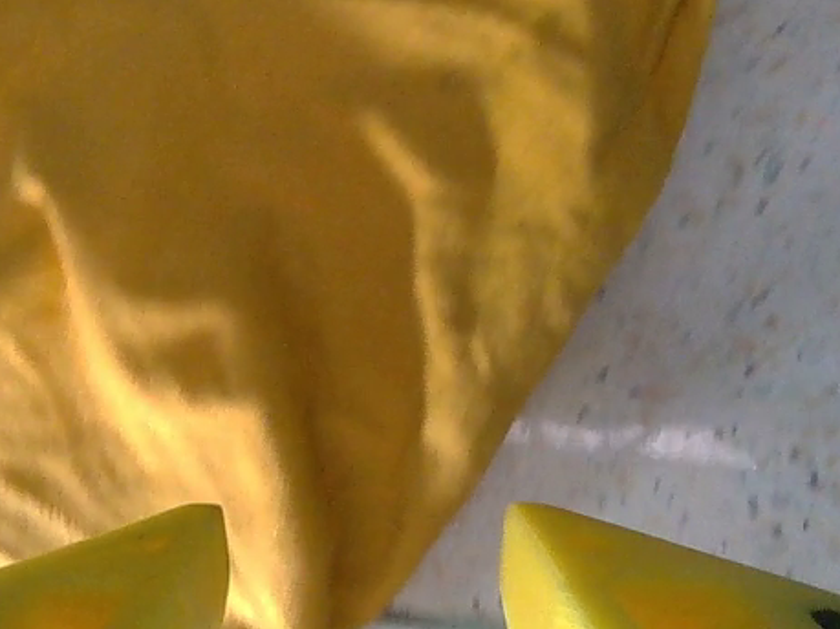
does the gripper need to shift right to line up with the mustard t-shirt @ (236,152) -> no
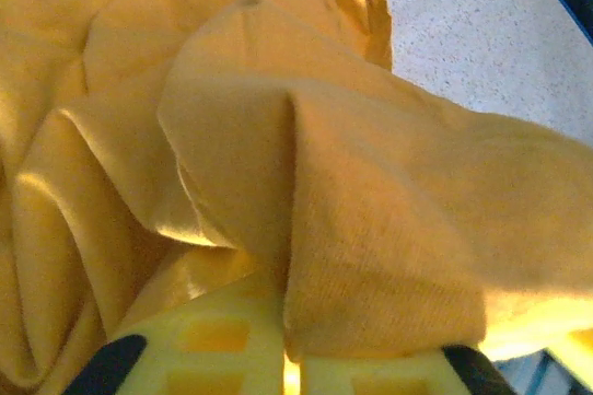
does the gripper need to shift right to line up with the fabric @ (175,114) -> no
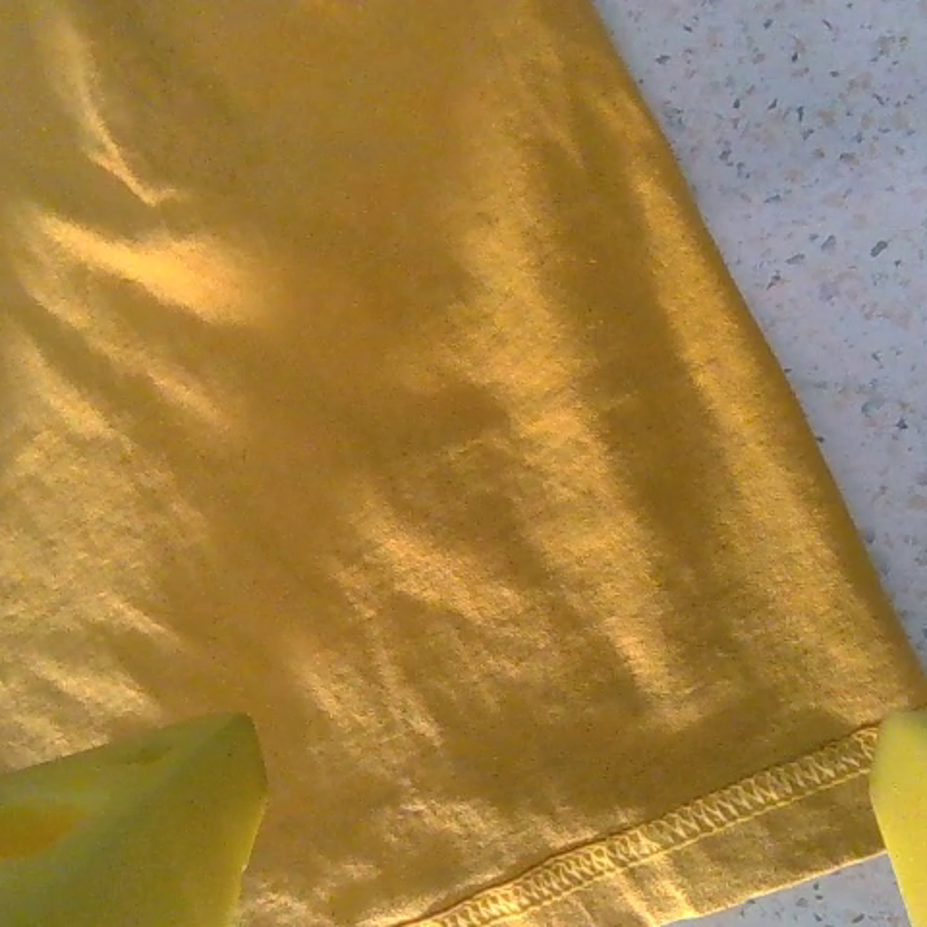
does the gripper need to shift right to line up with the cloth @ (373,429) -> no
